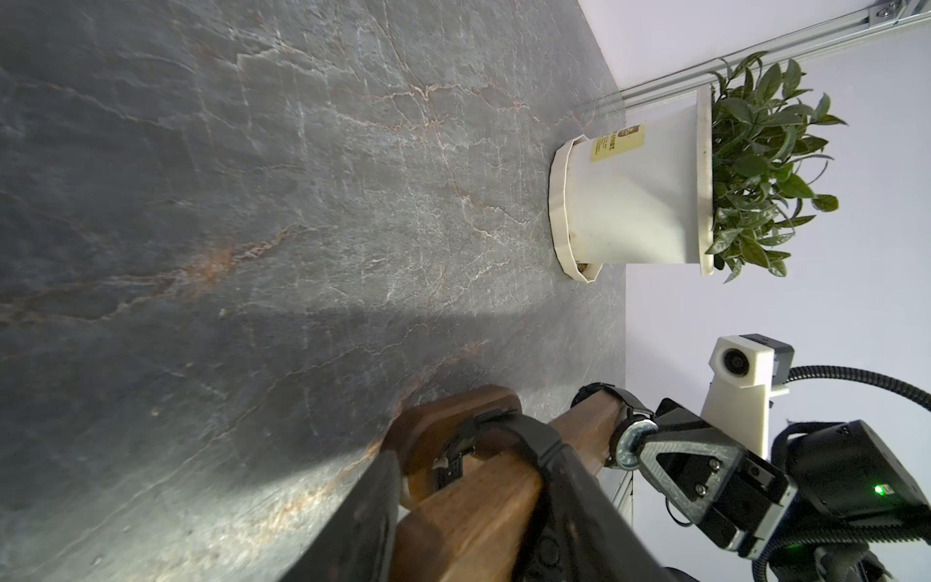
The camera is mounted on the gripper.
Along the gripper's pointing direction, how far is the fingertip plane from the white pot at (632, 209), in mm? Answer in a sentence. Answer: The axial distance from the jaws to the white pot at (632, 209) is 245 millimeters.
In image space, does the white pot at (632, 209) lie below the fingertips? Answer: No.
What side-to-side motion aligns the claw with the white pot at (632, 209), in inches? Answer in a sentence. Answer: Centering the tool tip on the white pot at (632, 209) calls for a sideways translation of 6.1 inches to the right.
